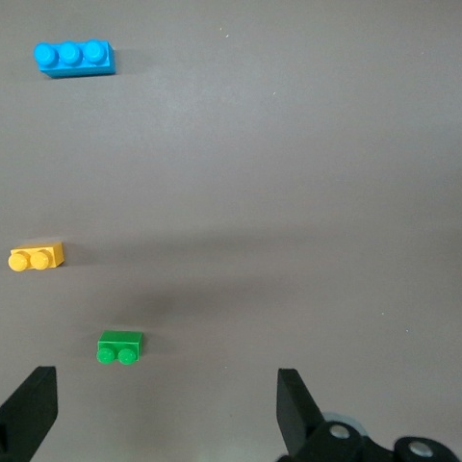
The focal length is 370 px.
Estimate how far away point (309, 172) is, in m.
0.553
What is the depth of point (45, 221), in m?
0.565
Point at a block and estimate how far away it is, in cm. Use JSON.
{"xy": [91, 57], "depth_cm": 47.7}
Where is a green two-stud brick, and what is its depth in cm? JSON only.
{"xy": [115, 346], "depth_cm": 56.1}
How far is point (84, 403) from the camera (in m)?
0.625
